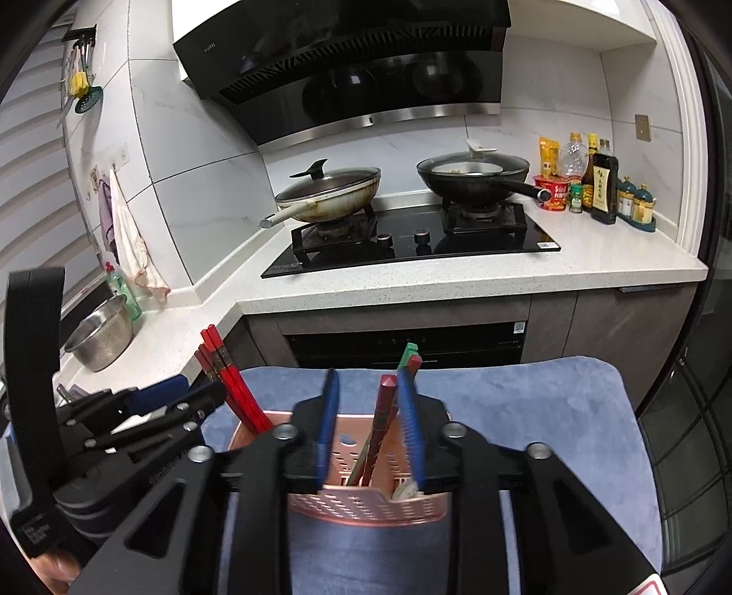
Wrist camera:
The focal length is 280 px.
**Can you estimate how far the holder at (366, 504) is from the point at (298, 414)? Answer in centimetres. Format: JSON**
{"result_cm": 16.1}

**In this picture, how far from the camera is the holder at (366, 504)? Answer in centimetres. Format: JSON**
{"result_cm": 19.4}

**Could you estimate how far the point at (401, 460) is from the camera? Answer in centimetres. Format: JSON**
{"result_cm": 25.7}

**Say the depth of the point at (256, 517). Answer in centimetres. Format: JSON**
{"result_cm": 4.8}

